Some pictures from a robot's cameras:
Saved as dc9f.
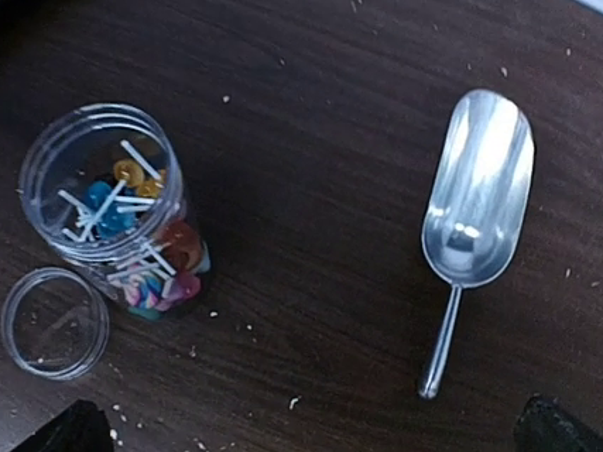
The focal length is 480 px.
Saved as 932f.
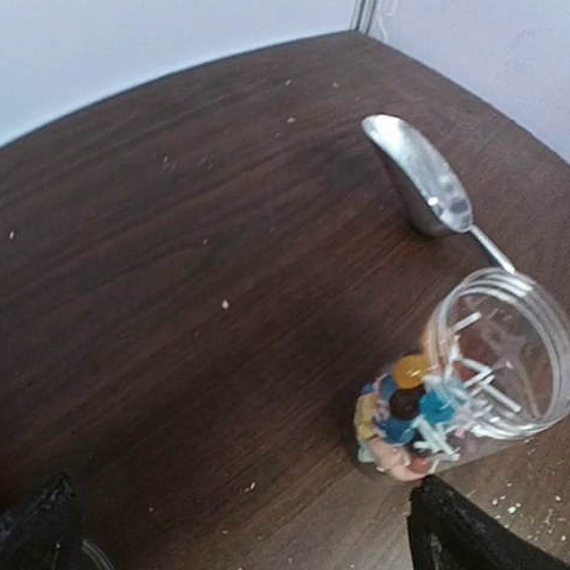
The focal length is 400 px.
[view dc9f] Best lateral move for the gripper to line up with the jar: left.
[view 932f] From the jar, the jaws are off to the left as seen in the photo.
